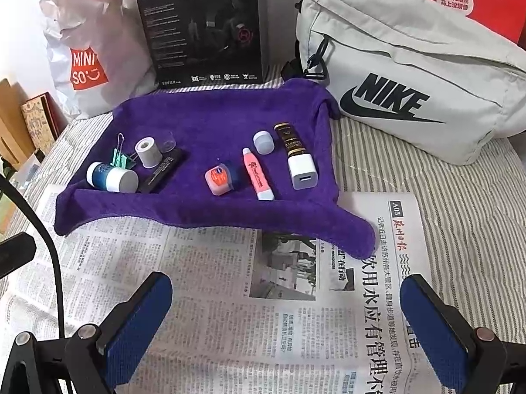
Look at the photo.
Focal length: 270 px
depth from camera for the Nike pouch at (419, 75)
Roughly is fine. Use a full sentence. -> Measured from the camera, the Nike pouch at (419, 75) is 27 cm away.
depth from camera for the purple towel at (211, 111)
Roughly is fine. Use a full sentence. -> Measured from the camera, the purple towel at (211, 111) is 38 cm away.
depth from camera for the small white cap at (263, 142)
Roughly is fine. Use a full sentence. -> Measured from the camera, the small white cap at (263, 142) is 32 cm away.
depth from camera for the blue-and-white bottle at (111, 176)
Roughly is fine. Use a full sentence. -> Measured from the camera, the blue-and-white bottle at (111, 176) is 27 cm away.
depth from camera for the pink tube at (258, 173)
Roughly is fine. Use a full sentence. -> Measured from the camera, the pink tube at (258, 173) is 30 cm away.
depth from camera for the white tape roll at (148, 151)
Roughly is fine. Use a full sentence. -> Measured from the camera, the white tape roll at (148, 151) is 31 cm away.
